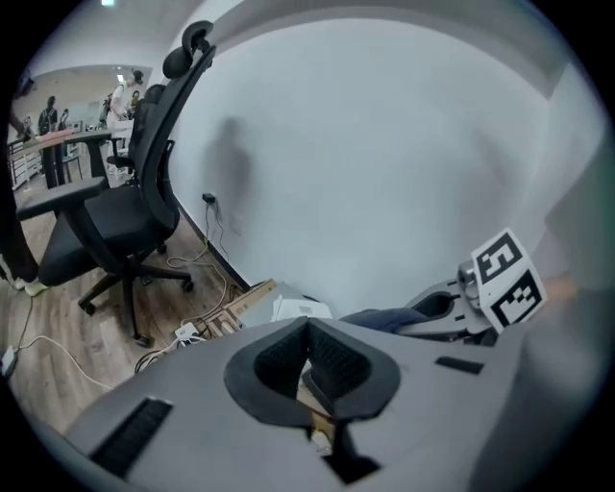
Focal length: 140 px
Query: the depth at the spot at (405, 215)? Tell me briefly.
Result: 12.5 inches, roughly.
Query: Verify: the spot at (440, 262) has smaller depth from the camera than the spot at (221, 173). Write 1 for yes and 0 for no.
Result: 1
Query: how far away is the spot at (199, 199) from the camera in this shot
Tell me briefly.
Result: Approximately 33.9 inches.
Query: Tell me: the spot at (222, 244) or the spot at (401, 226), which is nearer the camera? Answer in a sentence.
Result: Pretty sure it's the spot at (401, 226).
